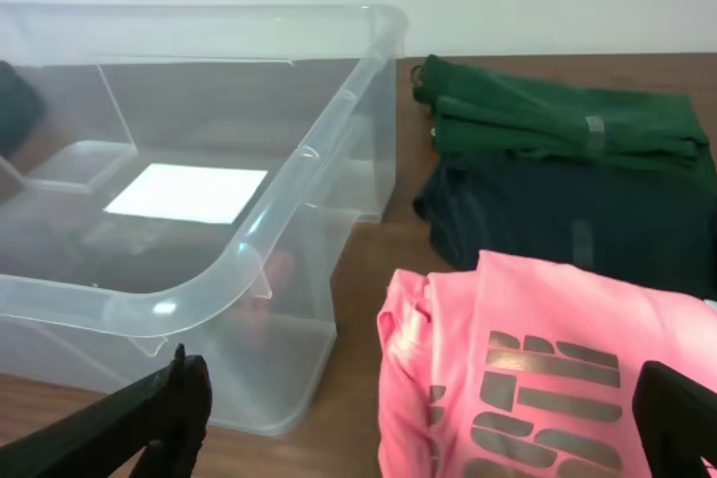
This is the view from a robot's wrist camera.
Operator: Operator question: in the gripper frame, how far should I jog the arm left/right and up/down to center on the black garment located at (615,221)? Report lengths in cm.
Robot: Right 12.8 centimetres, down 3.7 centimetres.
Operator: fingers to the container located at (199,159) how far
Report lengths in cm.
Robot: About 38.4 centimetres.
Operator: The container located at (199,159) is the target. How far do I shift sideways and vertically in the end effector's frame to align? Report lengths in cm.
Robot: Left 20.9 centimetres, down 2.9 centimetres.
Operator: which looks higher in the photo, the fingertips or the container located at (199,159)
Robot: The container located at (199,159).
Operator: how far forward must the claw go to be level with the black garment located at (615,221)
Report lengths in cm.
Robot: About 19.3 centimetres.
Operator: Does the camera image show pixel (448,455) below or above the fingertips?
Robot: Below.
